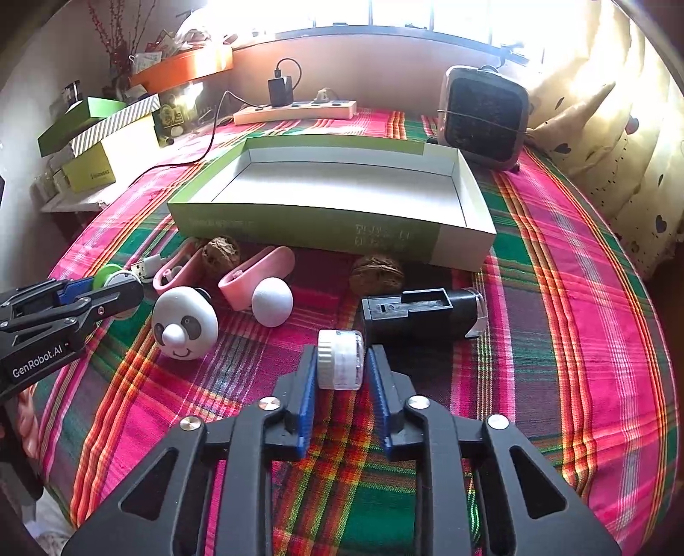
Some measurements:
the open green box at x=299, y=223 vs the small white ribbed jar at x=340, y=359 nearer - The small white ribbed jar.
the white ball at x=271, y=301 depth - 12.9 centimetres.
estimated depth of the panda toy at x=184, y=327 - 11.7 centimetres.
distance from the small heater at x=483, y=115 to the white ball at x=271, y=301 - 31.8 centimetres.
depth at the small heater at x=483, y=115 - 23.4 centimetres.
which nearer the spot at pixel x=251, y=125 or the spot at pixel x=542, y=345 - The spot at pixel x=542, y=345.
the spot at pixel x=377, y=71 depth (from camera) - 45.4 centimetres.
